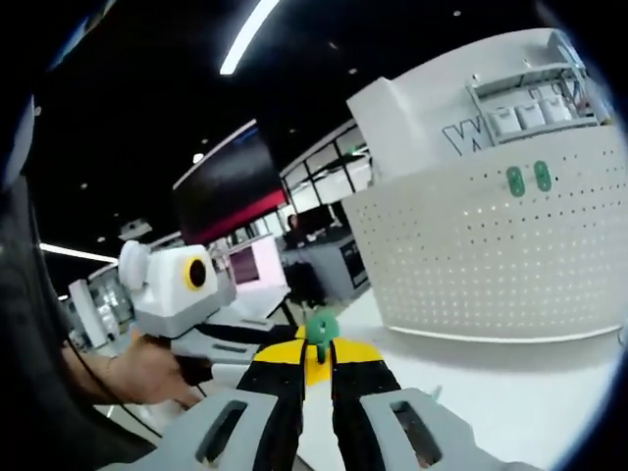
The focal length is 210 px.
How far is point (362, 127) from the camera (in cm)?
257.1
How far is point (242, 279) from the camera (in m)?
0.928
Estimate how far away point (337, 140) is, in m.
3.813
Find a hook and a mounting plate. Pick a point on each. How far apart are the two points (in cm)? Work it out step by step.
Hook: at (320, 329), depth ≈ 13.5 cm
Mounting plate: at (491, 265), depth ≈ 26.1 cm
Offset across the image ≈ 29.4 cm
Depth offset = 26.1 − 13.5 = 12.6 cm
Distance = √(offset across the image² + depth offset²) = √(29.4² + 12.6²) = 32.0 cm
